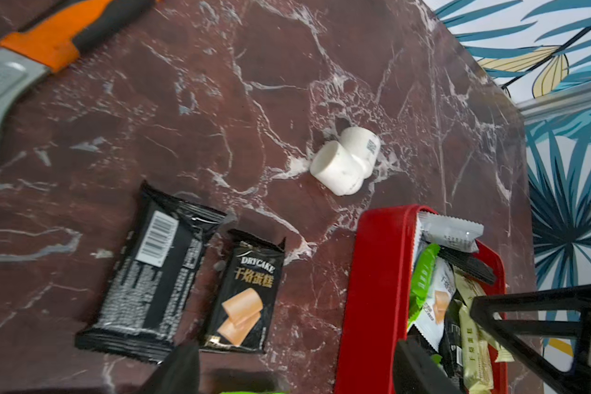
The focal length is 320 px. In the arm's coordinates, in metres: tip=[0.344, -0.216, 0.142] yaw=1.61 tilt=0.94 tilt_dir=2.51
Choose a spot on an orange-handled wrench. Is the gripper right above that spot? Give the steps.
Orange-handled wrench: at (81, 19)
Where the gripper would land: (168, 306)
Gap right in the picture ≈ -0.058 m
Gap up in the picture ≈ 0.144 m
Picture right, in the arm's axes = (cos(yaw), sin(yaw)) = (cos(1.61), sin(1.61)) = (-0.039, 0.999)
Picture up, in the arm's axes = (-sin(yaw), cos(yaw)) = (-0.999, -0.039)
Move = gap right × picture right + gap up × picture up = -0.058 × (-0.039, 0.999) + 0.144 × (-0.999, -0.039) = (-0.142, -0.064) m
Goal = tip + move = (0.344, -0.216) + (-0.142, -0.064) = (0.202, -0.280) m
Length of the move = √((-0.142)² + (-0.064)²) = 0.156 m
Lined up (within 0.02 m)? 0.156 ≥ 0.02, so no
